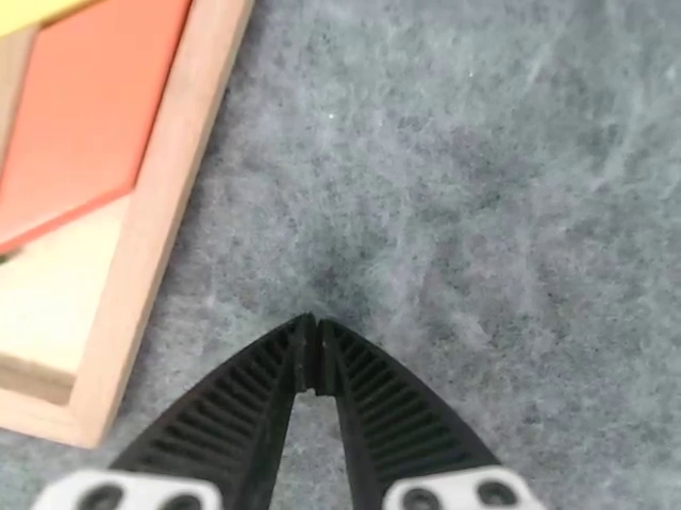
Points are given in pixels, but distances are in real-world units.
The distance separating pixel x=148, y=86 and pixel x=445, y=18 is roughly 2.7 in.
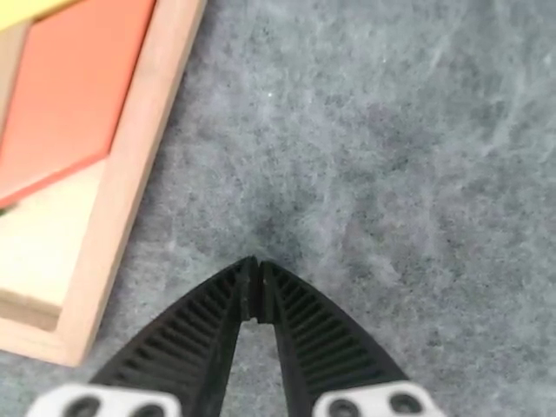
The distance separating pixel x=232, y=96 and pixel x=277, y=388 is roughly 3.8 in.
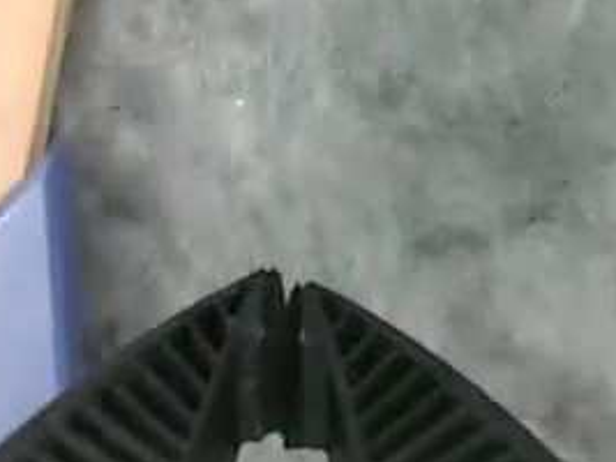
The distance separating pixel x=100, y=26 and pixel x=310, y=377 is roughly 2.3 in.
